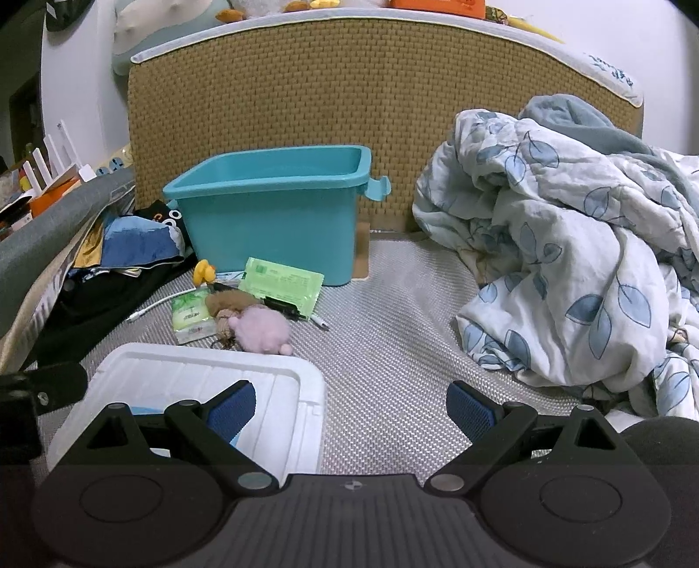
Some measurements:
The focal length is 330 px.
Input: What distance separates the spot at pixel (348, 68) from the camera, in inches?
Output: I'd say 18.2 in.
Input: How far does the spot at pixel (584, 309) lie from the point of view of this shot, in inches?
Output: Estimated at 9.1 in.
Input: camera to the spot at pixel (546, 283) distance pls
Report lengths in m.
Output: 0.280 m.
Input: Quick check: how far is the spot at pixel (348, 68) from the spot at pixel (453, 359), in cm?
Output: Close to 51.4 cm.
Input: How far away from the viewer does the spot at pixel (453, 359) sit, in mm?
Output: 299 mm or so.
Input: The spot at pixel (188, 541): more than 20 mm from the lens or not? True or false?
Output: true
